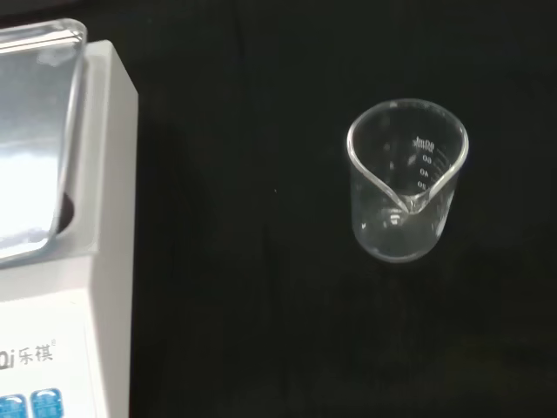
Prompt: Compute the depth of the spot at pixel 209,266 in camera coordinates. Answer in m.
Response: ~0.302m

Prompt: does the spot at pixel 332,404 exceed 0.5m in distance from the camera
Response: no

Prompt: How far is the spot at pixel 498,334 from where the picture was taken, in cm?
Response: ~26.6cm

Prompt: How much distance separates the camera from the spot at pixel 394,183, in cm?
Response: ~29.2cm

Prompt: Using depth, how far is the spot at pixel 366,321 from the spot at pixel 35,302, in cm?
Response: ~15.9cm

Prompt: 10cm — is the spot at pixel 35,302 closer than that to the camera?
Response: no

